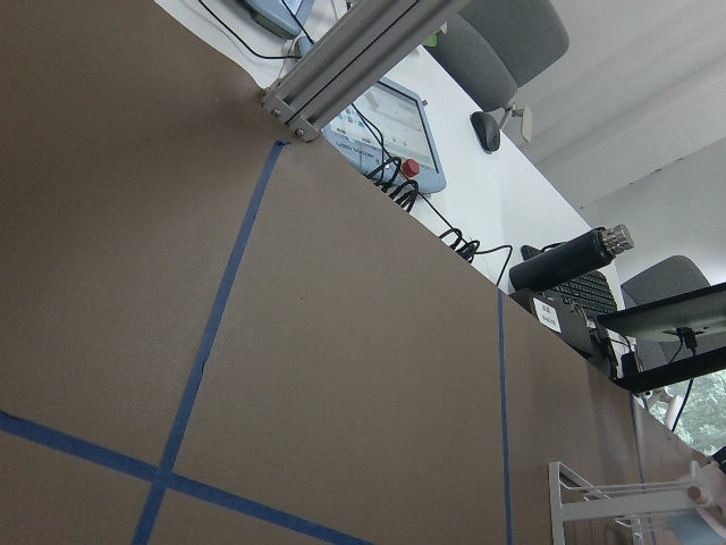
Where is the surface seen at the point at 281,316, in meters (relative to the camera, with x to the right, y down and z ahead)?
(-0.072, 0.036, 0.464)

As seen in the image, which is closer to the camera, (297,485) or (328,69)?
(297,485)

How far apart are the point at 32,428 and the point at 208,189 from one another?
9.26 inches

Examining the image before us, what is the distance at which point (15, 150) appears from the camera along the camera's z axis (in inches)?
13.99

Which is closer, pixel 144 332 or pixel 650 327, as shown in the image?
pixel 144 332

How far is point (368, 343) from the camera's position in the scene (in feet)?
1.736

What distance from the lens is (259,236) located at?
0.481m

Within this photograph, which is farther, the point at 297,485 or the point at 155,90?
the point at 155,90

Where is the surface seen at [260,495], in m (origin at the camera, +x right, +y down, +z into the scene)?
(-0.075, 0.160, 0.383)

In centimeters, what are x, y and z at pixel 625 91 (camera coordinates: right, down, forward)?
(110.5, -77.6, 222.0)

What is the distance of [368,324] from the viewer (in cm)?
54.1

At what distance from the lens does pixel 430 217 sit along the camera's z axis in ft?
3.037

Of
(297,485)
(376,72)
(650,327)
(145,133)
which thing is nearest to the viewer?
(297,485)

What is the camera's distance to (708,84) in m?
2.076

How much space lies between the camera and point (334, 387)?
47.4 cm

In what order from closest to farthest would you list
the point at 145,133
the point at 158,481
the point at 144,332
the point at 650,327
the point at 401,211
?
the point at 158,481 < the point at 144,332 < the point at 145,133 < the point at 401,211 < the point at 650,327

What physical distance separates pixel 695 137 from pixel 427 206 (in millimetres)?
1626

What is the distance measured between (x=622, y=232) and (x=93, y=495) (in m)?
0.909

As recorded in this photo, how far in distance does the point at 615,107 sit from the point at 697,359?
1.601 meters

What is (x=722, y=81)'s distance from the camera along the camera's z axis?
2.038m

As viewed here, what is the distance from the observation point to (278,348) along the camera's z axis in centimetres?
44.7

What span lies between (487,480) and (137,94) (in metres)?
0.518

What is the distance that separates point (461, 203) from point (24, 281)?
2.729ft
